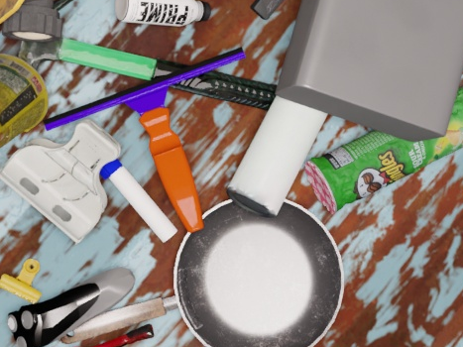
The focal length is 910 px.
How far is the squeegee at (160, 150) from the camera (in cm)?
108.0
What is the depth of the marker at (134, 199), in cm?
110.2
